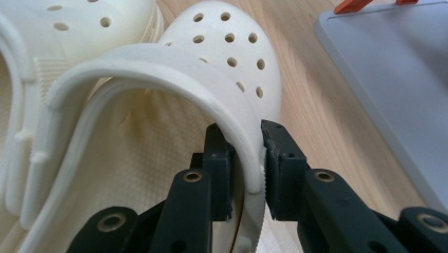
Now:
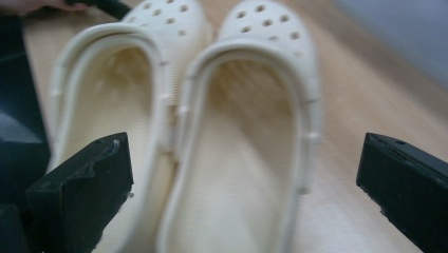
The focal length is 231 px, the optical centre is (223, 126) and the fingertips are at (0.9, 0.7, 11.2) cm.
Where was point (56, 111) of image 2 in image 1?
out of view
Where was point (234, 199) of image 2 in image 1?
out of view
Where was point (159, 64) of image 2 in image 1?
[19, 82]
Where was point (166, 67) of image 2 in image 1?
[31, 89]
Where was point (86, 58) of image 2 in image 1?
out of view
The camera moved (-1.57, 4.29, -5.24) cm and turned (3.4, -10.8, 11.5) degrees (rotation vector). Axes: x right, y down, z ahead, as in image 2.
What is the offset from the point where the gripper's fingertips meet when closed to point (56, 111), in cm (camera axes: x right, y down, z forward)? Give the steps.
Match in image 1: out of view, so can't triangulate
Estimated depth ≈ 18.2 cm
Right of the camera = (x - centre x) * depth / focal length = (56 - 223) * 18.2 / 231 = -13.2 cm
Down from the camera = (y - centre y) * depth / focal length = (111 - 126) * 18.2 / 231 = -1.2 cm
From the fingertips = (right, down, depth) - fingertips = (-13.2, -1.2, 18.2) - (0.9, 0.7, 11.2) = (-14.1, -1.9, 7.0) cm
Between the fingers? no
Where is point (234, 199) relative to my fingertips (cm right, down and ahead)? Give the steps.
Match in image 1: out of view, so can't triangulate
Estimated depth ≈ 19.6 cm
Right of the camera = (x - centre x) * depth / focal length = (234 - 223) * 19.6 / 231 = 0.9 cm
Down from the camera = (y - centre y) * depth / focal length = (199 - 126) * 19.6 / 231 = 6.2 cm
From the fingertips = (right, down, depth) - fingertips = (0.9, 6.2, 19.6) - (0.9, 0.7, 11.2) = (0.0, 5.5, 8.4) cm
Between the fingers? no
